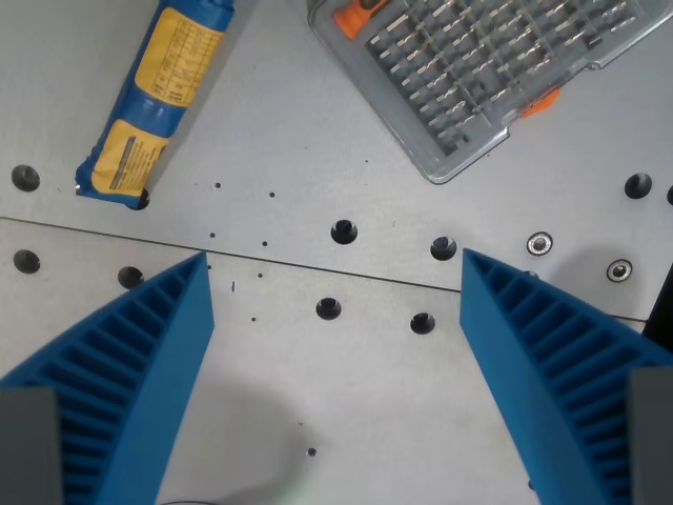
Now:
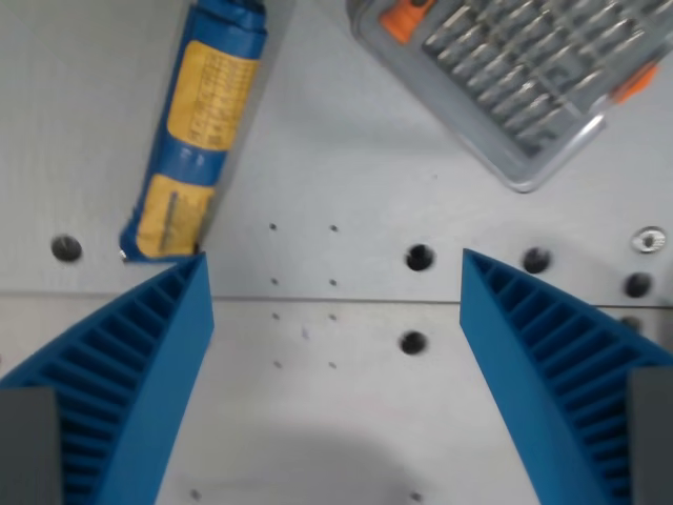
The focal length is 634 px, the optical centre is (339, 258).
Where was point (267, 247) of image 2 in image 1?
[210, 203]
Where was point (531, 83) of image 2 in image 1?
[453, 90]
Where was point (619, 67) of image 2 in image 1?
[527, 89]
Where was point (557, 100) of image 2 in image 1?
[474, 109]
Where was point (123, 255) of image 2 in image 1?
[78, 189]
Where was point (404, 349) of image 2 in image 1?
[320, 314]
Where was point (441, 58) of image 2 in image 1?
[381, 57]
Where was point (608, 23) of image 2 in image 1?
[523, 48]
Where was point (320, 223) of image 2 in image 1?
[260, 188]
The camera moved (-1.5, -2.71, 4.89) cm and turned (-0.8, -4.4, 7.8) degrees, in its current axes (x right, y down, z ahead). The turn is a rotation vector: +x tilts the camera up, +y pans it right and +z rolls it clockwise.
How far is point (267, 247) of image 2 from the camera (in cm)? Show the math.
Match in image 1: (210, 203)
Lens distortion: small
With the camera's turn undone = (210, 203) rotated by (0.8, 4.4, -7.8) degrees = (253, 209)
Disparity in y = 209 - 247 = -38 px
Pixels from centre = 209 - 258 = -49 px
Depth = (focal length * move down - pixels from centre * move ahead) / disparity = (634 * (-2.71) - (-49) * 4.89) / (-38) = (-1718.14 - (-239.61)) / (-38) = -1478.53 / (-38) = 38.9 cm
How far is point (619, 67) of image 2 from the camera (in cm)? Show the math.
Match in image 1: (527, 89)
Lens distortion: small
With the camera's turn undone = (527, 89) rotated by (0.8, 4.4, -7.8) degrees = (556, 47)
Disparity in x = 556 - 619 = -63 px
Pixels from centre = 556 - 339 = 217 px
Depth = (focal length * move right - pixels from centre * move ahead) / disparity = (634 * (-1.5) - 217 * 4.89) / (-63) = (-951 - 1061.13) / (-63) = -2012.13 / (-63) = 31.9 cm
